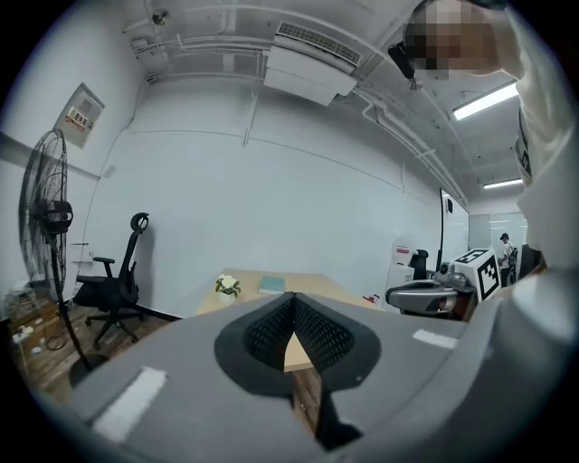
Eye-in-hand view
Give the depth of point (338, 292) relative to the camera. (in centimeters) The camera is 91.8 cm from point (338, 292).
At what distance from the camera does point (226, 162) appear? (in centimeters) Approximately 118.9 cm.
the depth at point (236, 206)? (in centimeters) Somewhere near 121.8 cm.
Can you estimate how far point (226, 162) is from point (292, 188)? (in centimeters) I get 71.6 cm.
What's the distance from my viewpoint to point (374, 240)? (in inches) I'd say 66.4 in.
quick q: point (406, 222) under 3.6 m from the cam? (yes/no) Yes
